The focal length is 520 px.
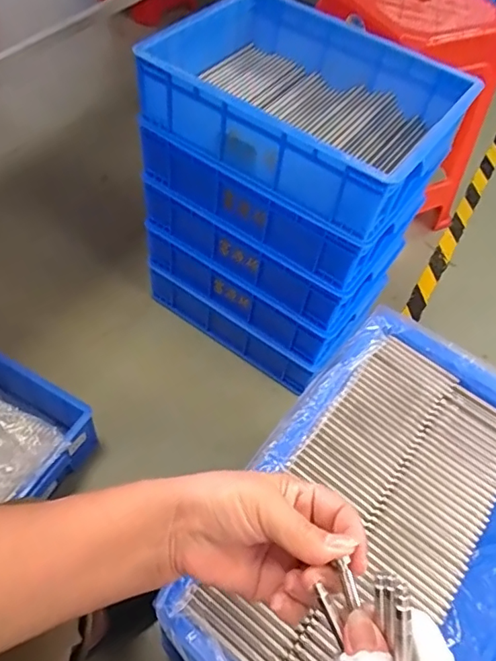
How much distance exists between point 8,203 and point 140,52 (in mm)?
601

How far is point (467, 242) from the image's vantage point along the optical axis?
4.755 ft

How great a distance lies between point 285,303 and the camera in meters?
0.872

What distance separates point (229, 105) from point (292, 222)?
175mm

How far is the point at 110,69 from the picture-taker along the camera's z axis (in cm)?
153.0

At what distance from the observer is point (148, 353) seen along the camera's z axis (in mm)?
1025

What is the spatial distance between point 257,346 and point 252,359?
0.038 metres

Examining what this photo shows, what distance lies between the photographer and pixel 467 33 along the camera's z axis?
95.8 centimetres

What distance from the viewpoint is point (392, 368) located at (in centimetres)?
57.8

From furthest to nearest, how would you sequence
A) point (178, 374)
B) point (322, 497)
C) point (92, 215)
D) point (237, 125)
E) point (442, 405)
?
1. point (92, 215)
2. point (178, 374)
3. point (237, 125)
4. point (442, 405)
5. point (322, 497)

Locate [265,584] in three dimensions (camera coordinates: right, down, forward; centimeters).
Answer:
(1.1, 16.4, 33.4)

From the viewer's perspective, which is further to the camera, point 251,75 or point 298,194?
point 251,75

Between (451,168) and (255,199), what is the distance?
625mm

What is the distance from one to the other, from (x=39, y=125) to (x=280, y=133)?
3.421ft

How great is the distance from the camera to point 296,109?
33.74 inches

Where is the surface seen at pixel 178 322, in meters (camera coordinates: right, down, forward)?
(-0.142, -0.016, 1.056)

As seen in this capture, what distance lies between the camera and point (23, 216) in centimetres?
116.5

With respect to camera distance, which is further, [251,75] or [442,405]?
[251,75]

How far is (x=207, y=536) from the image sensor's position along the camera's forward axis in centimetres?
31.2

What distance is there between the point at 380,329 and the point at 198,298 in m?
0.475

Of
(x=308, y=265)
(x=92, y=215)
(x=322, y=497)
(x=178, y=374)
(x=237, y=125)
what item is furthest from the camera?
(x=92, y=215)

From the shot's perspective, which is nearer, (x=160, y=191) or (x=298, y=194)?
(x=298, y=194)

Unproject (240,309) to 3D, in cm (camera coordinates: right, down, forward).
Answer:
(-1.4, -3.8, 95.3)
